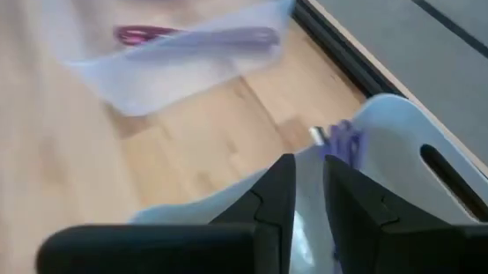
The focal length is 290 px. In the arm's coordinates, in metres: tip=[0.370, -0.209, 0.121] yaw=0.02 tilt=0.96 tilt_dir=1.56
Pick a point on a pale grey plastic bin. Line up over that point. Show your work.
Pale grey plastic bin: at (145, 76)
Going straight down, the gripper lands at: (288, 235)
Gap right in the image ≈ -0.116 m
Gap up in the image ≈ 0.108 m
Image right, in the arm's axes = (cos(yaw), sin(yaw)) = (cos(0.02), sin(0.02)) = (1.000, 0.020)
Image up, in the arm's axes = (-sin(yaw), cos(yaw)) = (-0.020, 1.000)
Move = gap right × image right + gap up × image up = -0.116 × (1.000, 0.020) + 0.108 × (-0.020, 1.000) = (-0.118, 0.106) m
New position = tip + move = (0.370, -0.209) + (-0.118, 0.106) = (0.252, -0.103) m
Length of the move = √((-0.118)² + 0.106²) = 0.159 m
Already lined up (within 0.02 m)? 0.159 ≥ 0.02, so no
